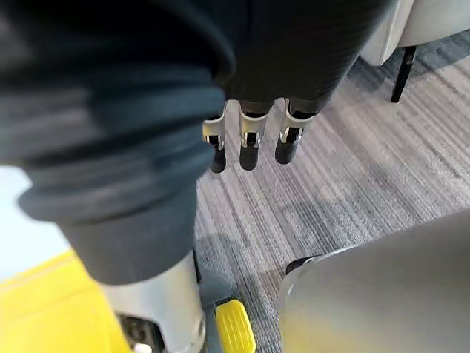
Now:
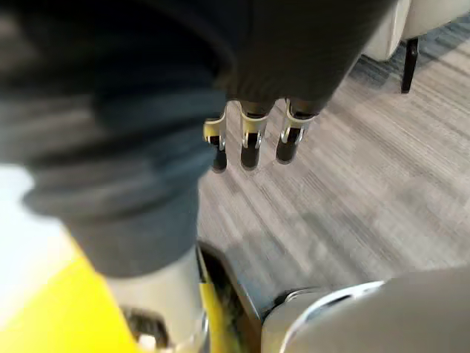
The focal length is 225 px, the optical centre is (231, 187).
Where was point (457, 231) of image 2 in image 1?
hidden
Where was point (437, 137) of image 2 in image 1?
[413, 152]
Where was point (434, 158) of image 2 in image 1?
[404, 172]
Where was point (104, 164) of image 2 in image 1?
on the gripper
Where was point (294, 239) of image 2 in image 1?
[260, 230]
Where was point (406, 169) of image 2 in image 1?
[376, 179]
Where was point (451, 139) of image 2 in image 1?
[425, 156]
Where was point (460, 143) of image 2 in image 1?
[433, 162]
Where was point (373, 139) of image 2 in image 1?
[352, 144]
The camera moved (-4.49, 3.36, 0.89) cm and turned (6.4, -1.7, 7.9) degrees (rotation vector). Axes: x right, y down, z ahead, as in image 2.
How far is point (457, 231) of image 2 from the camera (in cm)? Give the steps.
Match in image 1: hidden, so can't triangulate
Depth by eye ≈ 45.2 cm
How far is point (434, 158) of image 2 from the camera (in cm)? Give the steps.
Match in image 1: (404, 172)
Lens distortion: small
Without the rotation = (404, 172) rotated by (-6.4, 1.7, -7.9) degrees = (411, 173)
Disparity in x = 411 - 434 = -23 px
Pixels from centre = 411 - 231 = 180 px
Depth = (focal length × move right - pixels from centre × move ahead) / disparity = (225 × (-4.49) - 180 × 0.89) / (-23) = (-1010.25 - 160.2) / (-23) = -1170.45 / (-23) = 50.9 cm
